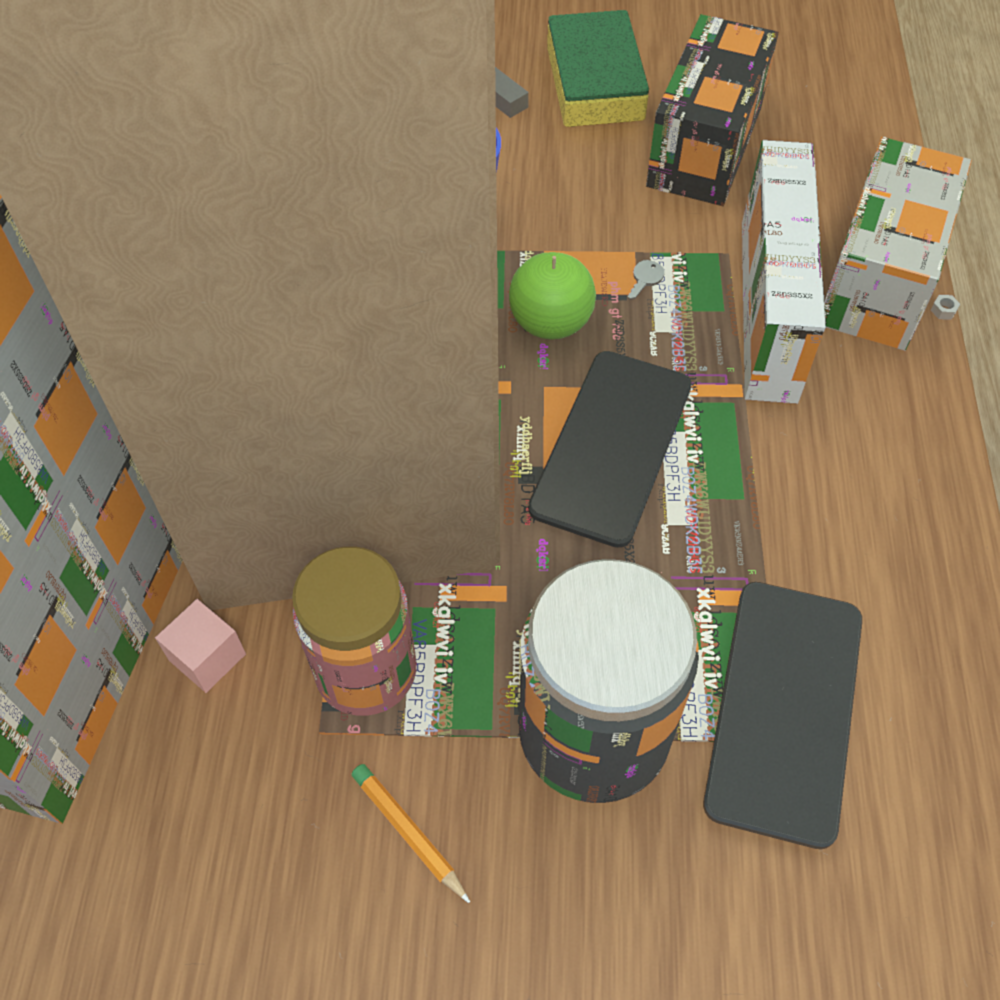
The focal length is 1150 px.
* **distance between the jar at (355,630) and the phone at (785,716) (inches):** 10.1
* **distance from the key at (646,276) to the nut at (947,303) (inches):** 8.7
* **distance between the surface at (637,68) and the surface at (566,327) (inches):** 11.0
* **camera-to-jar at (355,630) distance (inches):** 23.1
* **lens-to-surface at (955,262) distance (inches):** 73.4
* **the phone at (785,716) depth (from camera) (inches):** 26.1
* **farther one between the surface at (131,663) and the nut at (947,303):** nut at (947,303)
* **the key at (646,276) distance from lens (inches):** 33.4
